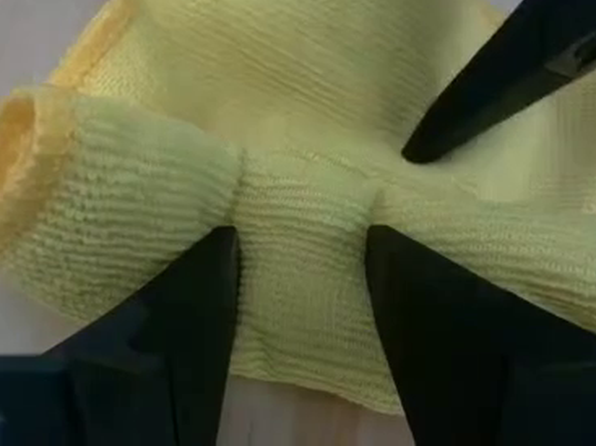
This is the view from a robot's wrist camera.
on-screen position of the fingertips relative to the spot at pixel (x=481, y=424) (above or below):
above
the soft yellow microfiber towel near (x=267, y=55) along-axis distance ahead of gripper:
26 millimeters
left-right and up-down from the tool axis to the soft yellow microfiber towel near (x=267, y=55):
left 6 millimeters / up 36 millimeters
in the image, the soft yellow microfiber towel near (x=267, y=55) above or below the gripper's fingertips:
above
